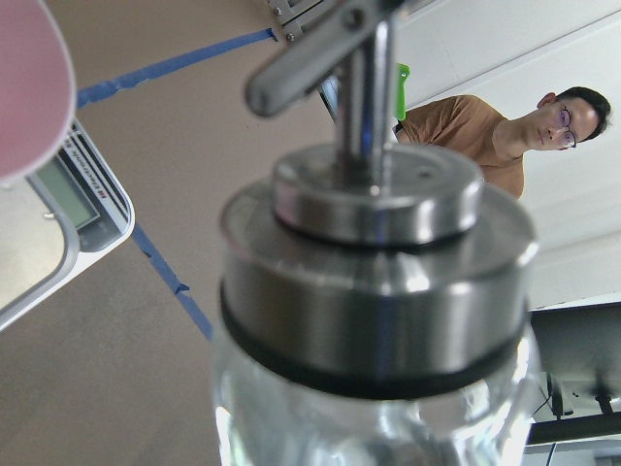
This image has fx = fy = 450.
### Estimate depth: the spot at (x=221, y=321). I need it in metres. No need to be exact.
0.29 m from the camera.

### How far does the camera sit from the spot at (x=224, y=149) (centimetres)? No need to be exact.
Close to 38 cm.

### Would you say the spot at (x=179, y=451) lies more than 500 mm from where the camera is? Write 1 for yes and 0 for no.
0

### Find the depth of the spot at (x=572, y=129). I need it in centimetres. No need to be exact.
Depth: 147 cm.

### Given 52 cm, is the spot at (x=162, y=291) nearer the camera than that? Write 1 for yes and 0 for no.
1

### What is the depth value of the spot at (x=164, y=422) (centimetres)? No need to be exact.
About 25 cm.

